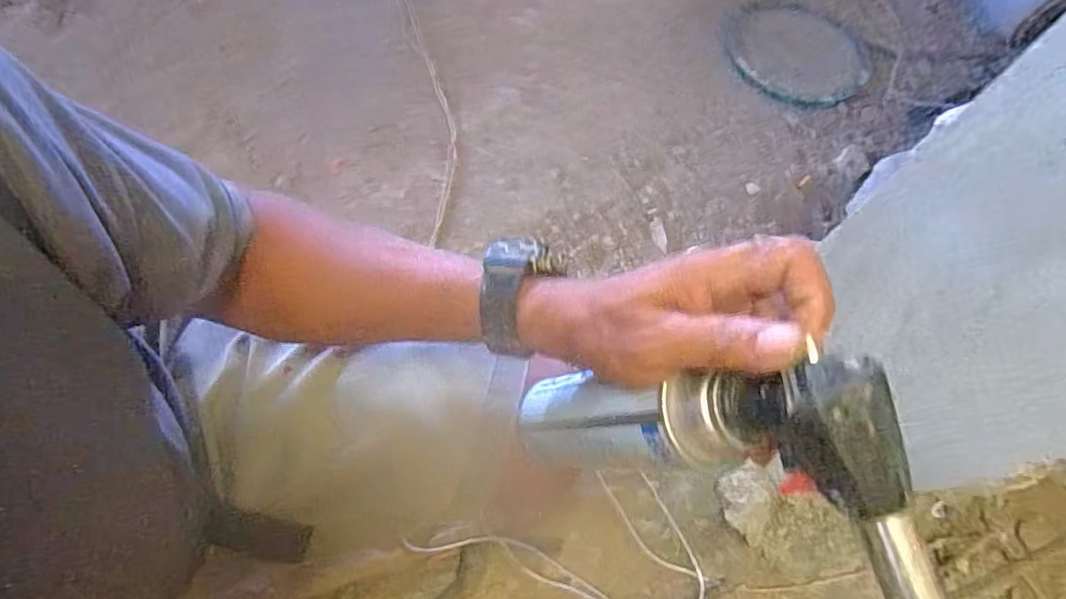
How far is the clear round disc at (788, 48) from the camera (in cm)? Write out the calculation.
Edges: (726, 54), (868, 54)
True size: about 28.3 cm
Size in the image = 868 - 726 = 142 px
Focal length: about 590 px
Distance from the camera = focal length * true size / size in the image = 590 * 28.3 / 142 = 117.6 cm
